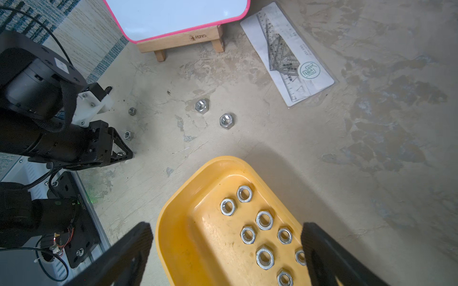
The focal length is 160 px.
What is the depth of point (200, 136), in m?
0.316
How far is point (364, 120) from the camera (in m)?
0.236
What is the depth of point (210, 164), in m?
0.223
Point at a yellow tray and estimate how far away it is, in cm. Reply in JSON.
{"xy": [204, 253], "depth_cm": 25.4}
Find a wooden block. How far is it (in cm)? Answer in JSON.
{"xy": [207, 34], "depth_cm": 30.8}
